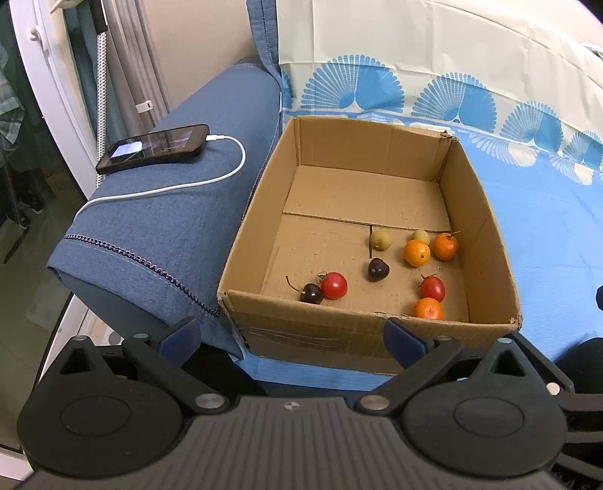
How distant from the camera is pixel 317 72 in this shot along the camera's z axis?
60.0cm

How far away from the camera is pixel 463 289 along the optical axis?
32.2cm

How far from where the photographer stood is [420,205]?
16.77 inches

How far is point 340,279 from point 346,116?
1.766 ft

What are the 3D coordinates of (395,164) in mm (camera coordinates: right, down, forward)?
(179, -157, 454)

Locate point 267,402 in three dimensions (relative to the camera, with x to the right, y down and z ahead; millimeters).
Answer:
(-7, 36, 60)

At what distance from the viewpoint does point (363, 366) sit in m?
0.286

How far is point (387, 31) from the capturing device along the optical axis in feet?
1.656

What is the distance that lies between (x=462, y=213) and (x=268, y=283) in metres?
0.292

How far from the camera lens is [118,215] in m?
0.255

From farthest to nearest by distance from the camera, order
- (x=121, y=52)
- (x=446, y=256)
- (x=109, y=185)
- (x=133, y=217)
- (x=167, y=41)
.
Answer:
(x=167, y=41) > (x=121, y=52) > (x=446, y=256) > (x=109, y=185) > (x=133, y=217)

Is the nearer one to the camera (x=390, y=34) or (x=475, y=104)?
(x=390, y=34)

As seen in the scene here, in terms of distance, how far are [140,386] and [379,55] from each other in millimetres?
768

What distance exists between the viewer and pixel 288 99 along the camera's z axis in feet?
2.147

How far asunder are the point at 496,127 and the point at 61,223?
154.9 centimetres

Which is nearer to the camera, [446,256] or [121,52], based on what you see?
[446,256]

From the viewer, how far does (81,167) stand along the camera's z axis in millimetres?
801

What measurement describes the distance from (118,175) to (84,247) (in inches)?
4.70

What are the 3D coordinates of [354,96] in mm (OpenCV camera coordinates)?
(157, -407, 636)

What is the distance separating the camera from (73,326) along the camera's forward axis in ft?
2.553

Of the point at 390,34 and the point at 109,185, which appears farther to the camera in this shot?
the point at 390,34

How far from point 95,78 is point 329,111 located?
0.683 meters

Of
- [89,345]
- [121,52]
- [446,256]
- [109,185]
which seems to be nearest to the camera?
[89,345]
